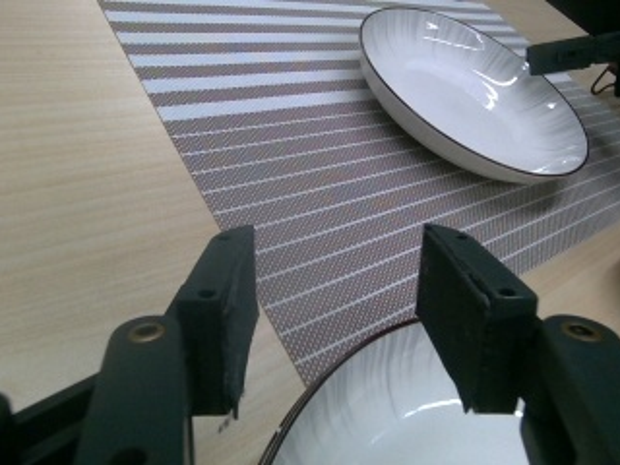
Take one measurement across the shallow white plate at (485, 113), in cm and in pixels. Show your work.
Actual span ≈ 17.2 cm
Edge pixels: (361, 27), (574, 169)
Apparent span = sqrt((574 - 361)^2 + (169 - 27)^2) = 256 px
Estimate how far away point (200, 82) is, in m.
0.25
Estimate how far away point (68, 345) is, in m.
0.14
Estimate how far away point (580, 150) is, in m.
0.29
